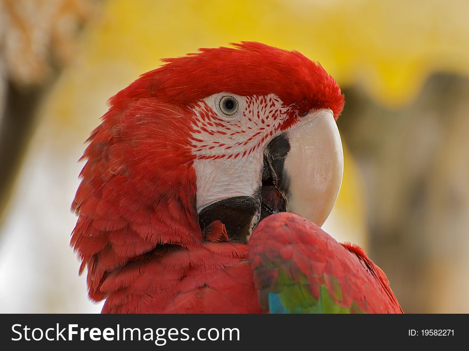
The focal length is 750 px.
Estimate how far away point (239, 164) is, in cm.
43.8
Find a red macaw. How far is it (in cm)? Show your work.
Location: (223, 191)
Edges: (89, 146), (385, 276)
Apparent size = √((385 - 89)² + (276 - 146)²) = 323 px
True size ≈ 18.5 cm
Depth = focal length × true size / apparent size = 750 × 18.5 / 323 = 43.0 cm
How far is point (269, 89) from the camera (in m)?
0.43
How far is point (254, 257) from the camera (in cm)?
37.9
